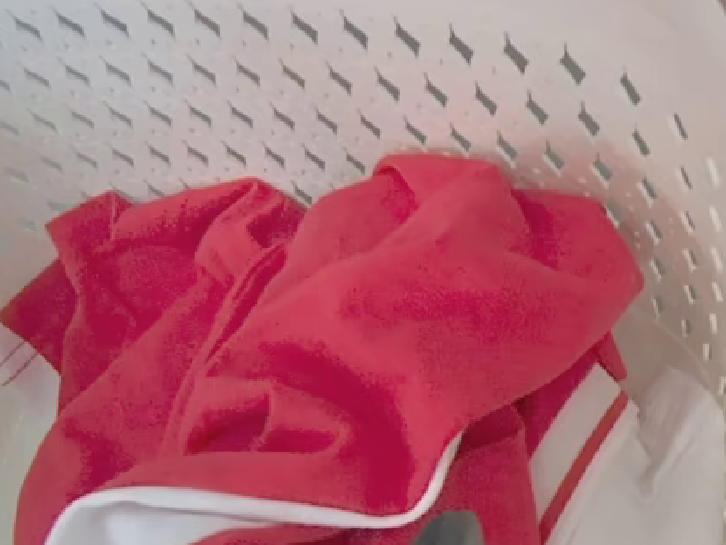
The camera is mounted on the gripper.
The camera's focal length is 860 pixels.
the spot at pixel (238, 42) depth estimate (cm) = 20.9
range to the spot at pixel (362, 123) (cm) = 20.7
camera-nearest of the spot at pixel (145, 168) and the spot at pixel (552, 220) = spot at pixel (552, 220)
